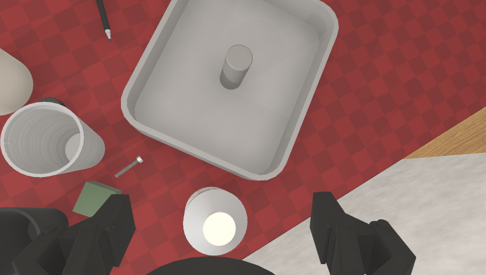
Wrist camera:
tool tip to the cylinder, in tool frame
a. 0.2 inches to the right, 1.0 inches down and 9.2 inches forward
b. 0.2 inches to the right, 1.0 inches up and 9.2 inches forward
b
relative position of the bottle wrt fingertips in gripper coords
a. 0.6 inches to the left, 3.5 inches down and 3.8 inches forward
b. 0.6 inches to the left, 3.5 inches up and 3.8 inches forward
a
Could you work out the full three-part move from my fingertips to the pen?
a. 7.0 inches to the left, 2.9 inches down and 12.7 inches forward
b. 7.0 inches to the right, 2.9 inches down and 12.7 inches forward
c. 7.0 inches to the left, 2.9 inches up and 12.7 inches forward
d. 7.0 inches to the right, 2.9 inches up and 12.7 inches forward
c
